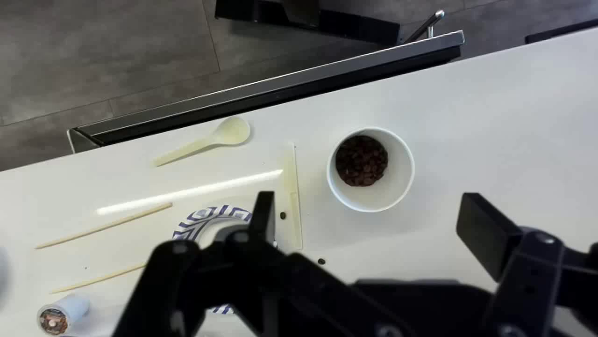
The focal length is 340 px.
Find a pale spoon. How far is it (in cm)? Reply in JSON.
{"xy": [219, 136], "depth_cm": 47.2}
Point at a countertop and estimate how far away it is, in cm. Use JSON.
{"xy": [504, 122], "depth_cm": 44.5}
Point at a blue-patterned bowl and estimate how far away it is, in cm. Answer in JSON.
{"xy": [205, 220], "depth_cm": 45.3}
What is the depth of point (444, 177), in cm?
45.8
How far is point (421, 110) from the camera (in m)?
0.45
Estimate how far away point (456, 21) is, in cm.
125.9
